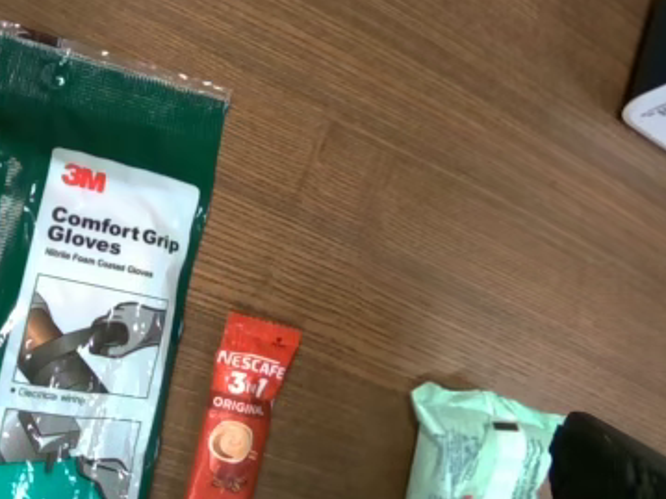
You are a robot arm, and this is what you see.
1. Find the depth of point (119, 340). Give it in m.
0.215 m
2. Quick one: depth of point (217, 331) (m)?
0.248 m
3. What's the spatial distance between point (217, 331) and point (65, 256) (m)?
0.071 m
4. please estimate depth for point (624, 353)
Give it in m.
0.358 m
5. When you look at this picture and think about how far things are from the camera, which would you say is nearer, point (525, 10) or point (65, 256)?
point (65, 256)
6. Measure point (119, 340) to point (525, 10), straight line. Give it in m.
0.269 m
